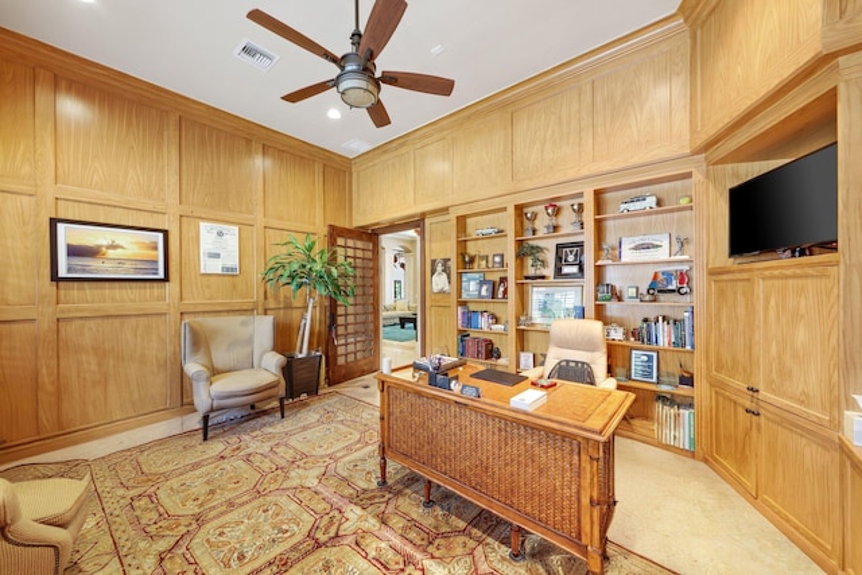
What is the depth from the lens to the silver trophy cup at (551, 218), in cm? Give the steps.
Opposite edges: (551, 203), (551, 233)
Real span across the line of sight ≈ 31.5 cm
Span in the image = 233 - 203 = 30 px
Focal length ≈ 330 px
Distance = focal length * real span / span in the image = 330 * 31.5 / 30 = 346.5 cm
